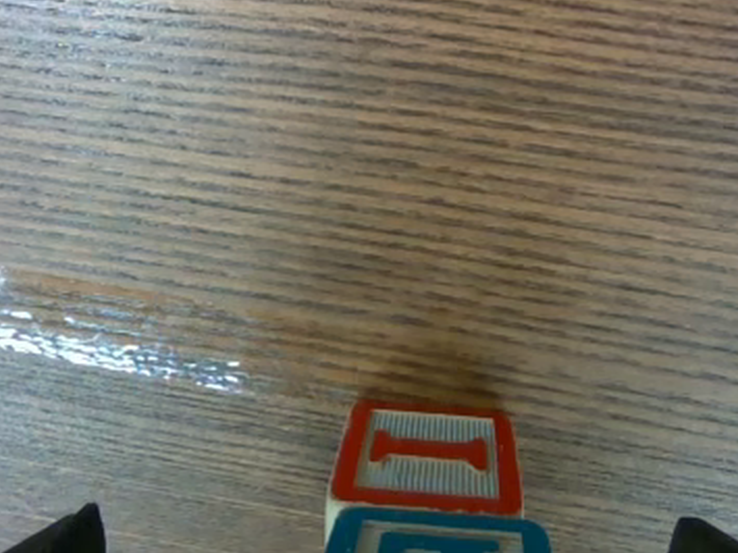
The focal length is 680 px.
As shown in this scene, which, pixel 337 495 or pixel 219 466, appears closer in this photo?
pixel 337 495

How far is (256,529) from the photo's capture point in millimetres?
142

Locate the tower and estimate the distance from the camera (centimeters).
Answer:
(433, 551), 9.0 centimeters

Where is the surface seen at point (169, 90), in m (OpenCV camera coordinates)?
(-0.033, -0.031, 0.113)

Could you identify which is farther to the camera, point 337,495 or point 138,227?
point 138,227

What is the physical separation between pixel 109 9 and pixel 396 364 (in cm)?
7.7

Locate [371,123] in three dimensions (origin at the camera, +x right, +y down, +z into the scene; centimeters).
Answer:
(0.0, -2.5, 11.1)

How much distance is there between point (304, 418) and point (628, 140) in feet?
0.252

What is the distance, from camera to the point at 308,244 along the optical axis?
0.390ft

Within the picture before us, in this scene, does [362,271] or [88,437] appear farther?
[88,437]

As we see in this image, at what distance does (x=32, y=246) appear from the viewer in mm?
126

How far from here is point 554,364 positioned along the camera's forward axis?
0.395 ft

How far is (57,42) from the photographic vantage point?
0.113 m

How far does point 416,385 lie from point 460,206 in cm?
3.5

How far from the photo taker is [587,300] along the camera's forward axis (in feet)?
0.378

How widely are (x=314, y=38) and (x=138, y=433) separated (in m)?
0.085

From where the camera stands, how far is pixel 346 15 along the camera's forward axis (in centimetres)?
10.6

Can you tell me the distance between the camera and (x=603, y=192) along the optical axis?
0.357 feet
